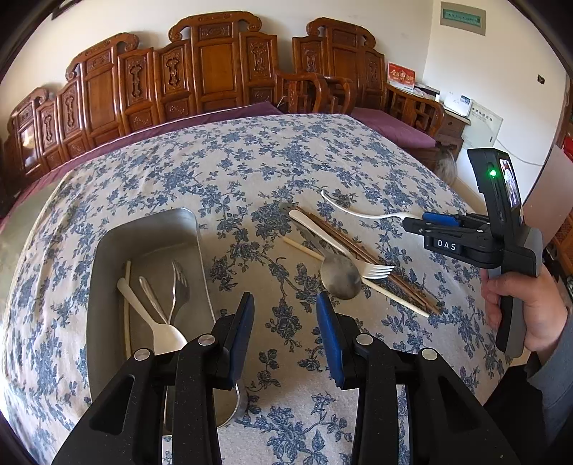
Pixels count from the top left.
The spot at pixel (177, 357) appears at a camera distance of 7.0 centimetres.
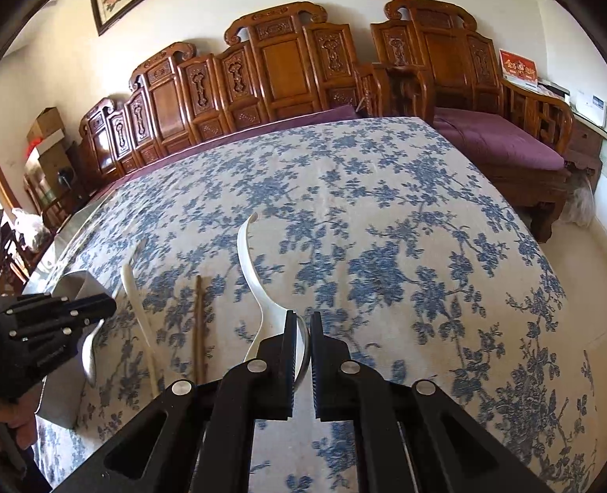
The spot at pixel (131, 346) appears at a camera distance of 18.8 centimetres.
